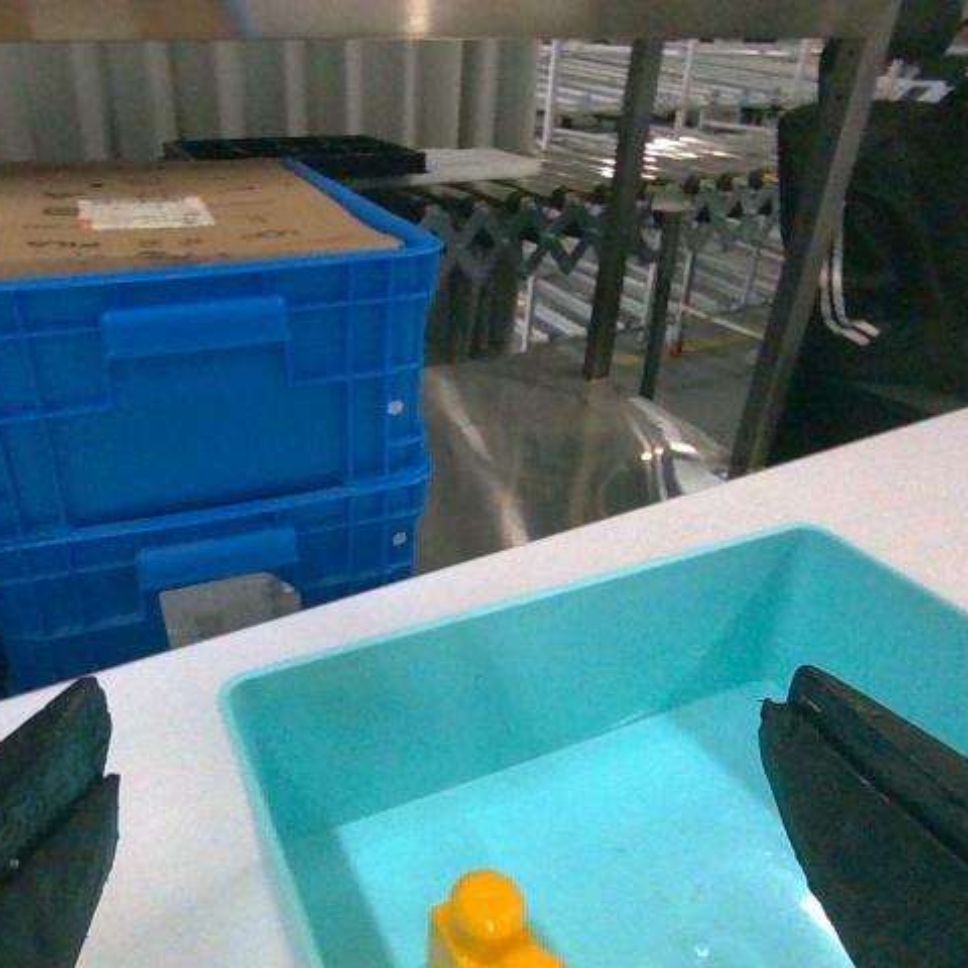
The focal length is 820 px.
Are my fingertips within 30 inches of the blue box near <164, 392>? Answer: Yes.
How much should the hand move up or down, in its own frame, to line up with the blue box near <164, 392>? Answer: Down: 4.8 inches.
